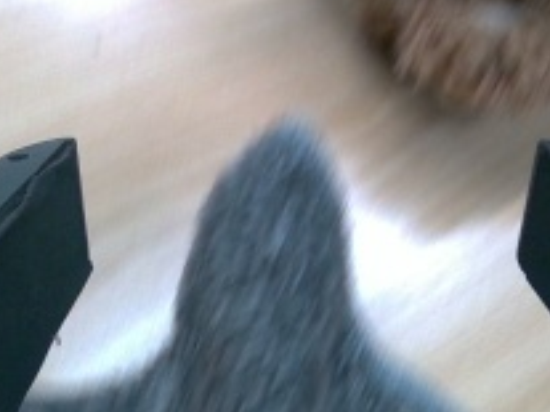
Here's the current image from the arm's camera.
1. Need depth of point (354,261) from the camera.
~0.195 meters.
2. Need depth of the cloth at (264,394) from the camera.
~0.166 meters.
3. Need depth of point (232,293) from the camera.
~0.183 meters.
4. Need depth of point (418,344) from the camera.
~0.182 meters.
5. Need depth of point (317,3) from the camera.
~0.259 meters.
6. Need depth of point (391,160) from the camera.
~0.218 meters.
